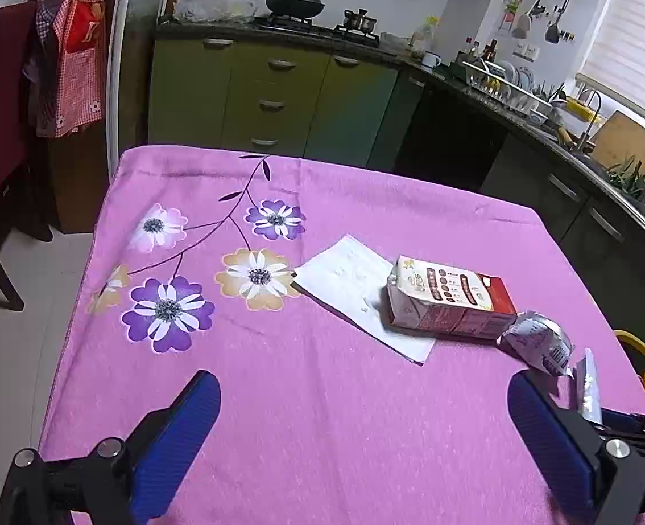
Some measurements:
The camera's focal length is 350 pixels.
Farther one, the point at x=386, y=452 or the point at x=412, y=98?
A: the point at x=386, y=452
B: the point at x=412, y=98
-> B
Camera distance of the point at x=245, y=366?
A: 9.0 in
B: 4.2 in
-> A
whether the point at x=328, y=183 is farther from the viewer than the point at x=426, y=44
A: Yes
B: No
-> B
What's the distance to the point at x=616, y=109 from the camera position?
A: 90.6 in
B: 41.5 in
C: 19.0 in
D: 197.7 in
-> B
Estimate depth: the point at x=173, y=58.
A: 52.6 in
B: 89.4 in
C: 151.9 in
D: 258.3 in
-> A
